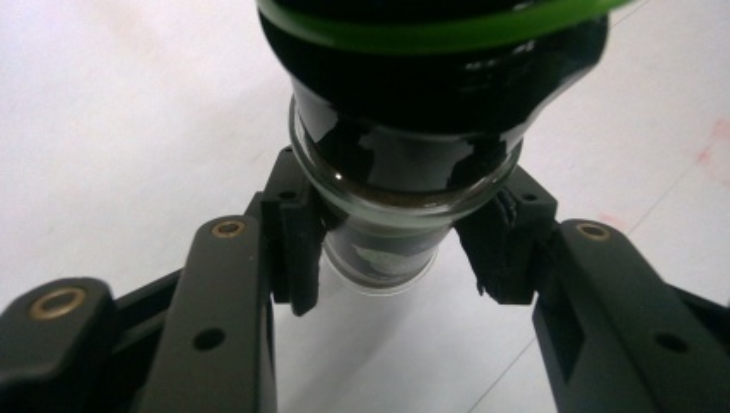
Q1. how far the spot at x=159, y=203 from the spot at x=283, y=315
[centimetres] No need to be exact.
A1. 7cm

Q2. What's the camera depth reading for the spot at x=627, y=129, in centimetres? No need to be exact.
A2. 22cm

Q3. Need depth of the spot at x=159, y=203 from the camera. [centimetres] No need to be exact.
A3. 16cm

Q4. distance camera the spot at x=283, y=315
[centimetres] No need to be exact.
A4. 15cm

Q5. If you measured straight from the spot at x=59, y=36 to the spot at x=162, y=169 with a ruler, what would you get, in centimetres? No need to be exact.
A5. 10cm

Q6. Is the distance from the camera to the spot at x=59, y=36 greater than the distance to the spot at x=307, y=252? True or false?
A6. true

